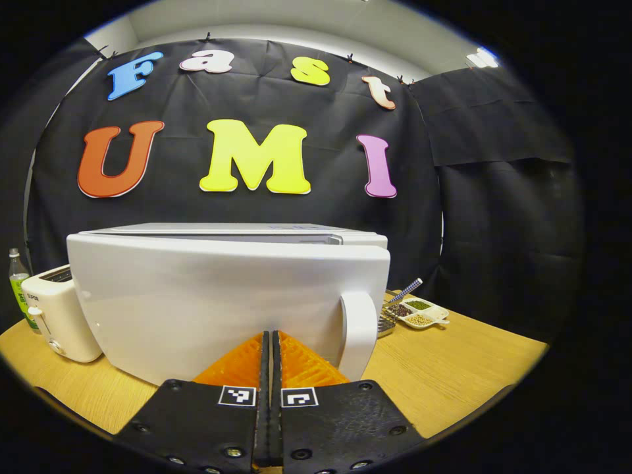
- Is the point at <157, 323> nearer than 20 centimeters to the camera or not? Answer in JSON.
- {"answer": true}
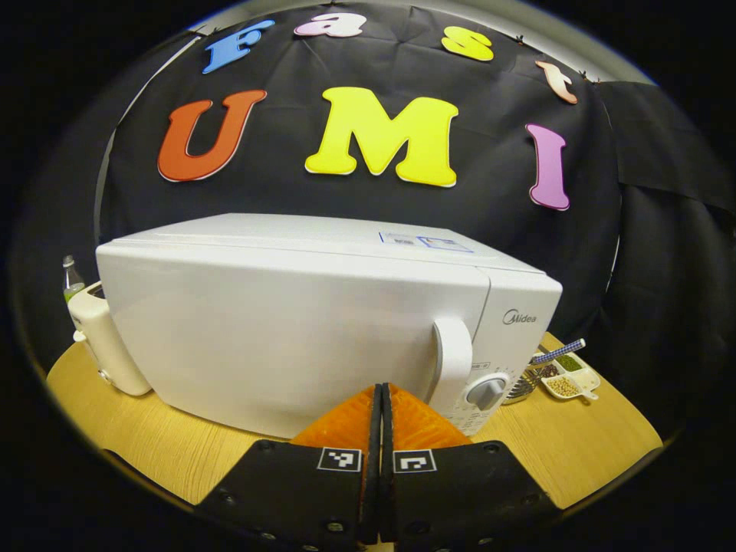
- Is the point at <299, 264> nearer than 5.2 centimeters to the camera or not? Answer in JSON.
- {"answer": false}
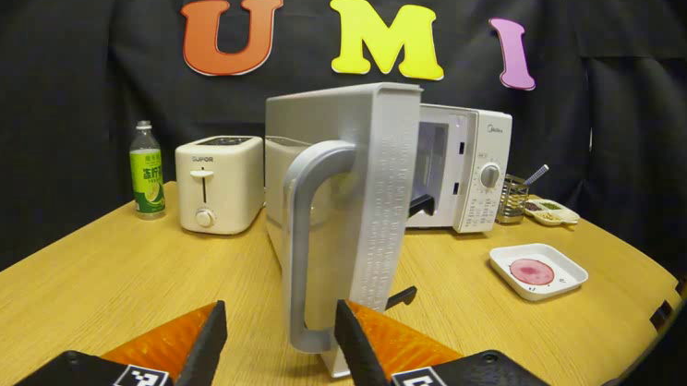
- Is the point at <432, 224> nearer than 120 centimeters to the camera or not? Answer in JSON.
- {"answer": true}
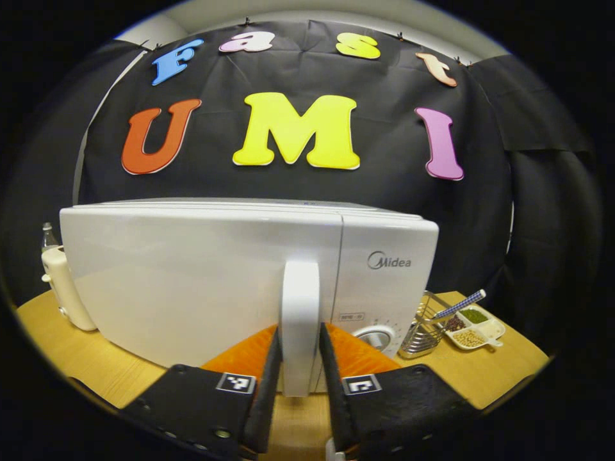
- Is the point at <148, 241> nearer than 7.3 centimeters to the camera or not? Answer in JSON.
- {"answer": false}
